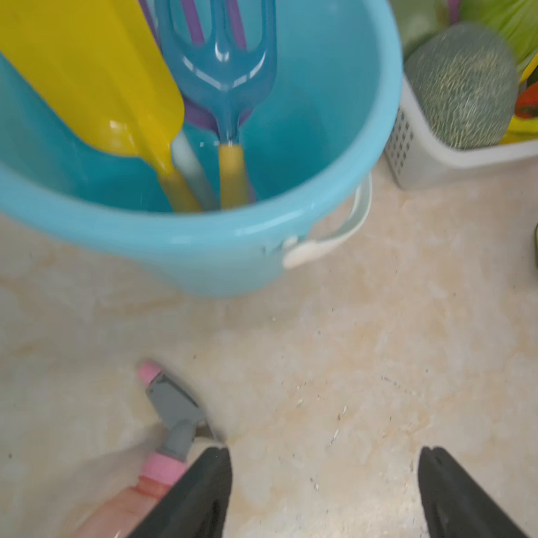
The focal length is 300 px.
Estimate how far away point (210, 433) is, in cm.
24.7
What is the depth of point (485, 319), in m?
0.331
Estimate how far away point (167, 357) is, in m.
0.260
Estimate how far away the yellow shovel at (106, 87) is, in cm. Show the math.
Real size ≈ 6.5 cm
Edges: (66, 124), (155, 43)
Apparent size = √((155 − 66)² + (124 − 43)²) = 120 px
Distance from the camera = focal length × real size / apparent size = 300 × 6.5 / 120 = 16.2 cm
